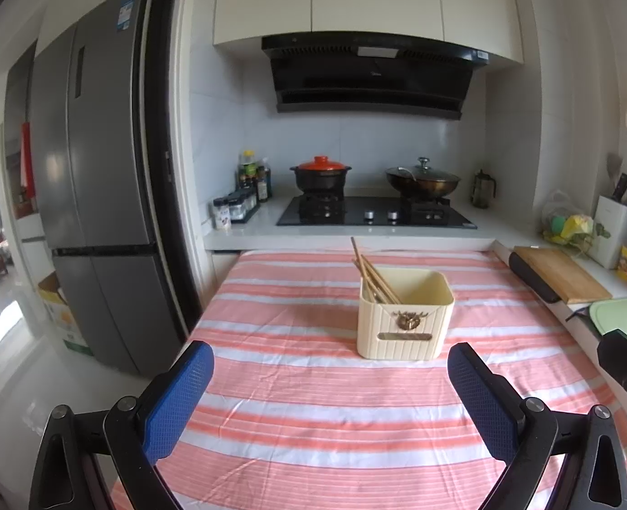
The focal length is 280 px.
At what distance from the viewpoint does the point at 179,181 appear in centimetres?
77.7

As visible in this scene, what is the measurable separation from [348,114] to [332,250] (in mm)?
762

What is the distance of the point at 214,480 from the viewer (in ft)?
0.86

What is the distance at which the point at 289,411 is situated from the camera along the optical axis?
380 mm

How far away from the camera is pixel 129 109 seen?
0.69 m

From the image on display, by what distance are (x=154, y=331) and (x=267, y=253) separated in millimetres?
665

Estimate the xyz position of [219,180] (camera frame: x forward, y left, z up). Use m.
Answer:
(1.054, 0.380, 0.297)

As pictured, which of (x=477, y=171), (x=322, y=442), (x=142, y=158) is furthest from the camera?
(x=477, y=171)

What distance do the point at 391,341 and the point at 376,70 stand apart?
42.79 inches

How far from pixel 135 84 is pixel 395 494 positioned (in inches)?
46.06

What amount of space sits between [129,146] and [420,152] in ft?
4.21

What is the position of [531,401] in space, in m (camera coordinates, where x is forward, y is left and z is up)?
(0.057, -0.066, -0.045)

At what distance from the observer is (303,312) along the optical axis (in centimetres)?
60.8

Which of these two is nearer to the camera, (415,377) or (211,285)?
(415,377)

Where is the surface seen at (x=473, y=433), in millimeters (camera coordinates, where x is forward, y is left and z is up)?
(302, -233, -264)

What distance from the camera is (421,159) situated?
1052mm

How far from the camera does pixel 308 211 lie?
42.97 inches

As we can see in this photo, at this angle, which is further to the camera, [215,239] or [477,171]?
[477,171]

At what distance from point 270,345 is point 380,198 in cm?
98.6

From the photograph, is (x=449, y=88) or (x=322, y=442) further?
(x=449, y=88)

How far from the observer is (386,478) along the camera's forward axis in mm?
264

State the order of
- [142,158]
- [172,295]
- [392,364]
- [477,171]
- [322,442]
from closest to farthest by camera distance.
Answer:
1. [322,442]
2. [392,364]
3. [142,158]
4. [172,295]
5. [477,171]

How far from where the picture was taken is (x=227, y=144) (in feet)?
3.65
